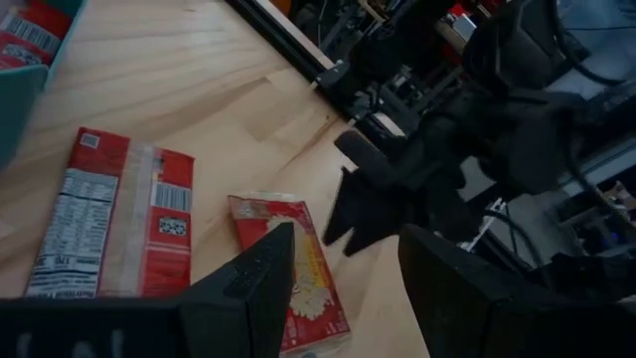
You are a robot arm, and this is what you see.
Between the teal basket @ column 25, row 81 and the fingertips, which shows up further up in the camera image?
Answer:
the teal basket @ column 25, row 81
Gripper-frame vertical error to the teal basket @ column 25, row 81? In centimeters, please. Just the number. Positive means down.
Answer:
-4.8
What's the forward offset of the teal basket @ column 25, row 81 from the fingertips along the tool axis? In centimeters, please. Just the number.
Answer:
8.8
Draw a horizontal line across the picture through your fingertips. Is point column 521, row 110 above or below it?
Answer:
above
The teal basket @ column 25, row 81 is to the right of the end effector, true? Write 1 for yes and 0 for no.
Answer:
0
